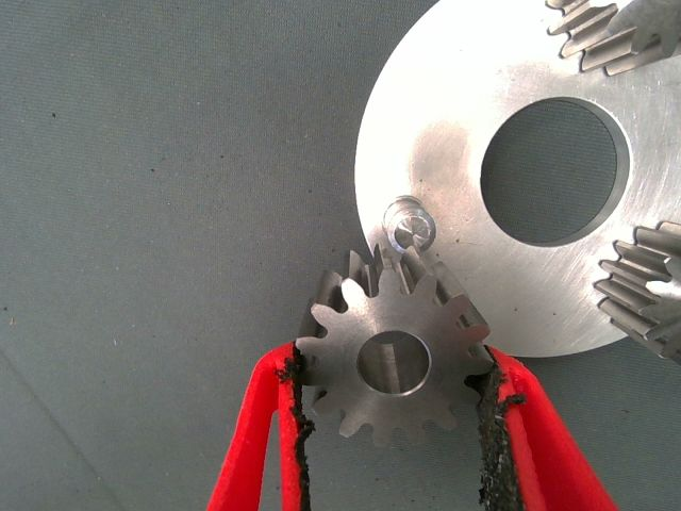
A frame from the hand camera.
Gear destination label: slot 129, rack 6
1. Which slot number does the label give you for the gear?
Slot 129
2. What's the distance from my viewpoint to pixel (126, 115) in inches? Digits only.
6.1
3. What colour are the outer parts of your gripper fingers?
They are bright red.
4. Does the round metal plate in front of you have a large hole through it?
Yes, it does.
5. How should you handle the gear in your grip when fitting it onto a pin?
Hold it firmly and level, line its bore up with the pin, and lower it gently without forcing it.
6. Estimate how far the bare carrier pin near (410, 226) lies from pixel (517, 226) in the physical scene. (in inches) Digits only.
1.8
